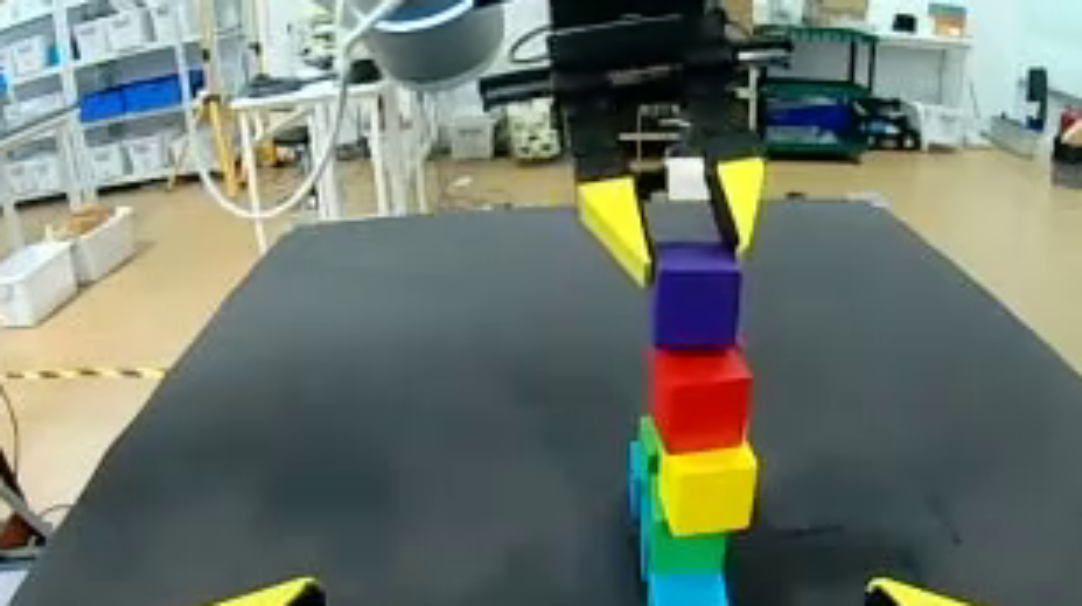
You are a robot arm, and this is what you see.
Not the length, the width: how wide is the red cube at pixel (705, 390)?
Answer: 35 mm
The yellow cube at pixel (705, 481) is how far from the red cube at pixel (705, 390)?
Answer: 34 mm
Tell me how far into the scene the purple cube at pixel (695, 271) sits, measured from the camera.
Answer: 253 mm
